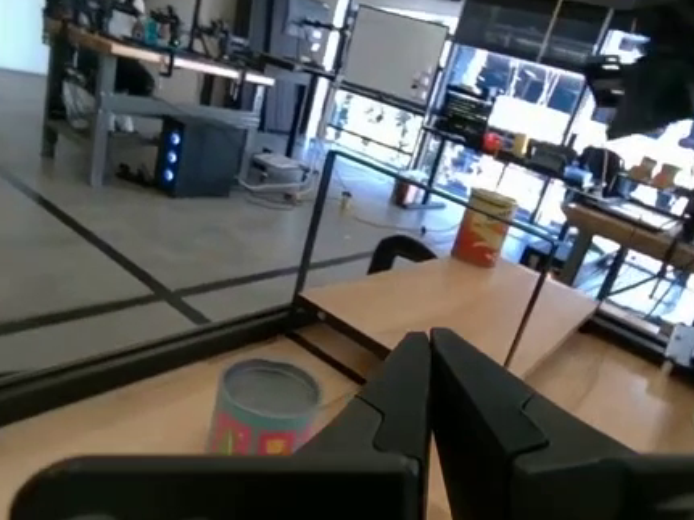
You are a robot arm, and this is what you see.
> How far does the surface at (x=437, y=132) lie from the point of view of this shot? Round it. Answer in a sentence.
The distance between the lens and the surface at (x=437, y=132) is 4.3 metres.
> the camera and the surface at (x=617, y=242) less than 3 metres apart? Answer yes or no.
Yes
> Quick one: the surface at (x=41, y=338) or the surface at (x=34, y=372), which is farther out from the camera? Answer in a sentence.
For the surface at (x=34, y=372) versus the surface at (x=41, y=338), the deeper object is the surface at (x=41, y=338).
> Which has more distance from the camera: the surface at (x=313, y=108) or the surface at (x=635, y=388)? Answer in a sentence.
In this photo, of the surface at (x=635, y=388) and the surface at (x=313, y=108), the more distant one is the surface at (x=313, y=108).
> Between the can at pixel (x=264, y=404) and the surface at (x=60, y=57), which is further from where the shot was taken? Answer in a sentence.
Between the surface at (x=60, y=57) and the can at pixel (x=264, y=404), the object deeper in the scene is the surface at (x=60, y=57).
